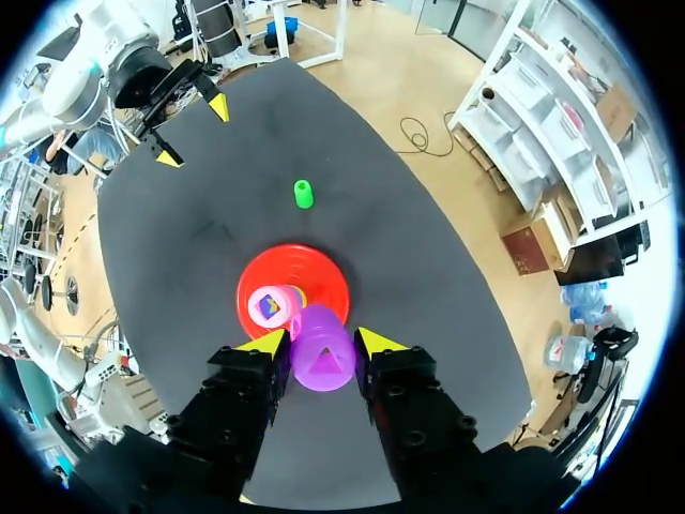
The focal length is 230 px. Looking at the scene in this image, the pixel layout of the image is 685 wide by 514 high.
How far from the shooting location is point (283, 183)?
14.63 inches

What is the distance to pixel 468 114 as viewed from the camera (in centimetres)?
110.2

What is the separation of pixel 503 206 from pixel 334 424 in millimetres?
1565

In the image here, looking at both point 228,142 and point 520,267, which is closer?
point 228,142

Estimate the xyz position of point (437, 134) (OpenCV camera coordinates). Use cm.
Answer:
(72.4, -78.3, 126.2)

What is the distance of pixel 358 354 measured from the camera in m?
0.100

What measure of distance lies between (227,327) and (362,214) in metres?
0.287

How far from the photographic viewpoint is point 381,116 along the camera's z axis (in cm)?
127.9

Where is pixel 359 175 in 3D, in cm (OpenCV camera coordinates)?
(5.0, -13.0, 37.5)

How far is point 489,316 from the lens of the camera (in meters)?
0.332

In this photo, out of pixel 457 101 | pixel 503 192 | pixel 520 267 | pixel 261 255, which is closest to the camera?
pixel 261 255

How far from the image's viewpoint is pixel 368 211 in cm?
36.3

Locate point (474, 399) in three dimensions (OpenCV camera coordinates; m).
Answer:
(0.283, 0.293, 0.301)

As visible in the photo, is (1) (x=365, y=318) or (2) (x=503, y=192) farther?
(2) (x=503, y=192)

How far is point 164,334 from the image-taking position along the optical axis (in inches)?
12.61

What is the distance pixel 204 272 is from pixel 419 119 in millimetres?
1564

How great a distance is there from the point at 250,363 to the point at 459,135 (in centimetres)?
171.9

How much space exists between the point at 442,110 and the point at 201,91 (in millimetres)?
1723

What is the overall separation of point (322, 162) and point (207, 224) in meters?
0.233

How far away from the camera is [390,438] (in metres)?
0.047

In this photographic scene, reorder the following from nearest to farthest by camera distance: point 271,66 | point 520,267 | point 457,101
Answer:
point 271,66 < point 520,267 < point 457,101

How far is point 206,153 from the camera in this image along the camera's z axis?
1.265ft
